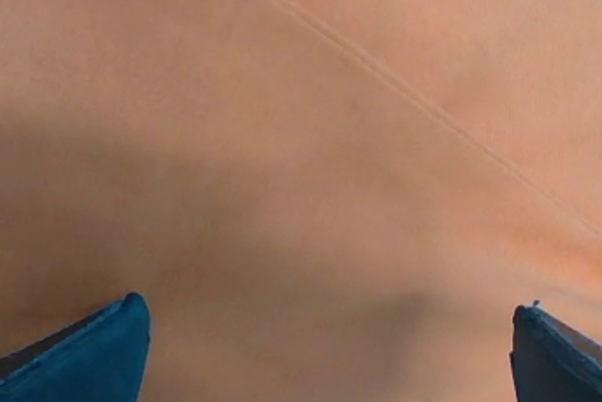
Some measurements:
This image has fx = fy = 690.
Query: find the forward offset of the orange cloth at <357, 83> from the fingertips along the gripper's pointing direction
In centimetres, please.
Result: 6.4 centimetres
